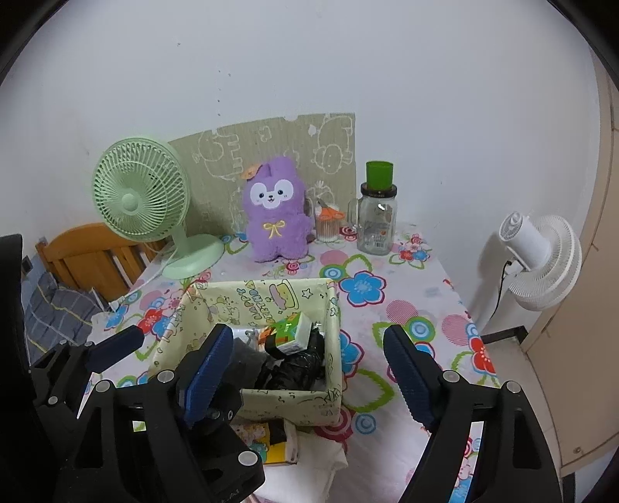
Input: Which way should the camera pan to push the green fan located at (140, 189) out of the frame as quickly as possible: left or right?
a. right b. left
Output: a.
Input: If a scanner moves across this frame left to right, which of the green fan located at (140, 189) or the purple plush toy located at (274, 196) gets scanned earlier?
a. the green fan b. the purple plush toy
Output: a.
Input: If the camera photo were rotated 180 degrees, which side of the green lid located at (379, 171) would the colourful soft tissue pack located at (284, 337) appear on: right or left?
a. left b. right
Output: b.
Input: If a tool sweeps the purple plush toy located at (274, 196) leftward in the camera image, does the purple plush toy located at (274, 196) get closer to the green lid located at (379, 171)?
a. no b. yes
Output: a.
Input: Suppose a cable pulls the colourful soft tissue pack located at (284, 337) and the purple plush toy located at (274, 196) toward the lens at the same speed. Does the colourful soft tissue pack located at (284, 337) arrive first?
a. yes b. no
Output: a.
Input: Pulling a blind down over this picture from the top, which disappears first: the purple plush toy located at (274, 196) or the colourful soft tissue pack located at (284, 337)?
a. the purple plush toy b. the colourful soft tissue pack
Output: a.
